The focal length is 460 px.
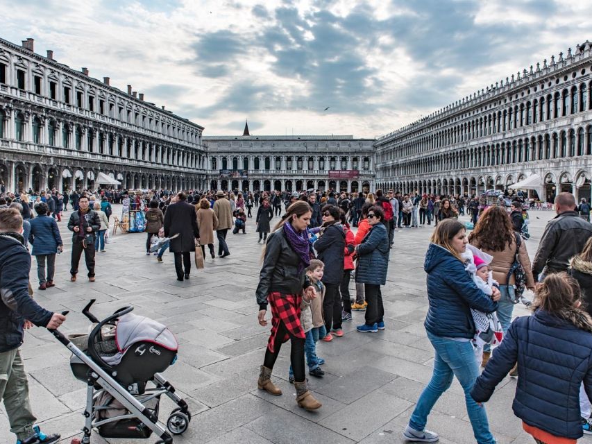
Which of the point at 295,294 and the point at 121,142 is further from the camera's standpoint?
the point at 121,142

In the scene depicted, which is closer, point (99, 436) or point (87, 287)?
point (99, 436)

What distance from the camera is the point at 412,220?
2236cm

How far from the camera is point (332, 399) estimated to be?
391 cm

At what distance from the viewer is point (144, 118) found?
58.5 m

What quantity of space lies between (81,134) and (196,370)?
4473 centimetres

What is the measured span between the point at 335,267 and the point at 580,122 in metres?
40.6

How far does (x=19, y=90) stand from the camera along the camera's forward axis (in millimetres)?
35250

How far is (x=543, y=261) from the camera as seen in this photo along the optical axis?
4.55m

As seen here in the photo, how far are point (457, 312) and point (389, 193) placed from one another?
1696 centimetres

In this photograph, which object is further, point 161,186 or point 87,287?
point 161,186

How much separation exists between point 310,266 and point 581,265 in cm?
221

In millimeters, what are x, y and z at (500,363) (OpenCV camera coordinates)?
(1105, 766, 2509)

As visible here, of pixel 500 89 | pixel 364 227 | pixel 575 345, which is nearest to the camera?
pixel 575 345

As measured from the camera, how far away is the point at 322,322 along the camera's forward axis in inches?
179

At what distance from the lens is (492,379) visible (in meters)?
2.55

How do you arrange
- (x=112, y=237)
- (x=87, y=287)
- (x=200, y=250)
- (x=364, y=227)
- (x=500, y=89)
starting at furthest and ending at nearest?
1. (x=500, y=89)
2. (x=112, y=237)
3. (x=200, y=250)
4. (x=87, y=287)
5. (x=364, y=227)

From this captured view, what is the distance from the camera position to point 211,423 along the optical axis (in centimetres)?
351

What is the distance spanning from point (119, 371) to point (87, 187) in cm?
4474

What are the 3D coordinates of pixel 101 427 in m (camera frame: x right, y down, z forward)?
(-1.28, 1.36, 3.06)

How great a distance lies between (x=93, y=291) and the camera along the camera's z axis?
7896 mm

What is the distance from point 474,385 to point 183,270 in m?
8.03

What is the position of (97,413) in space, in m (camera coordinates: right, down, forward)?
(-1.33, 1.28, 3.10)
